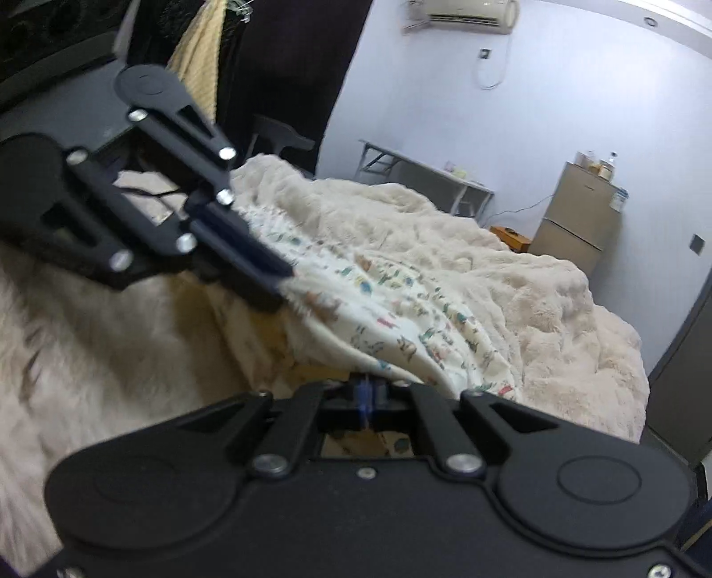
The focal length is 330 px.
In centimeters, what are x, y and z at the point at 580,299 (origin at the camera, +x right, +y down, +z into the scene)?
(50.6, 1.6, 68.3)

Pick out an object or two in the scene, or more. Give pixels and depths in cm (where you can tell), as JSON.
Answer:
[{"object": "garment", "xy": [400, 320]}, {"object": "orange box", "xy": [511, 235], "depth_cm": 181.9}, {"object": "small fridge", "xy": [574, 213], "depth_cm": 142.8}, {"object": "folding table", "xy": [423, 169]}, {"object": "blanket", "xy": [511, 289], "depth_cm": 64.0}]

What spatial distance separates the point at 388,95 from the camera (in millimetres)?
2647

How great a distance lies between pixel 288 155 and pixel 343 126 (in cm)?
63.6

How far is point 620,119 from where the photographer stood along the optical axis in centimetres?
140.0

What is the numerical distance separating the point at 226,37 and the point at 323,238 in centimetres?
126.1

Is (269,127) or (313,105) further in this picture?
(313,105)

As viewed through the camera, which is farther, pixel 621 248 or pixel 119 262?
pixel 621 248

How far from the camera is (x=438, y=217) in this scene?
1.309 metres

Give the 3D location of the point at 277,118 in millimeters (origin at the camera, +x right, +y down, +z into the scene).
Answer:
(-592, -1124, 1896)

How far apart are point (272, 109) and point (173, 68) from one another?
84.4cm

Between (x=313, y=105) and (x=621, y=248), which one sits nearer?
(x=621, y=248)

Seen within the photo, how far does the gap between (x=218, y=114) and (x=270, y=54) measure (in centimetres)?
62.2

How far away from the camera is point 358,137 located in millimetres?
2649

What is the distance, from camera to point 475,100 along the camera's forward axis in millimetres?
2112

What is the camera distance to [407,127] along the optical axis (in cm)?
256.2

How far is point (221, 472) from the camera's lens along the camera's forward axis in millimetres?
50

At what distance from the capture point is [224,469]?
0.051 metres
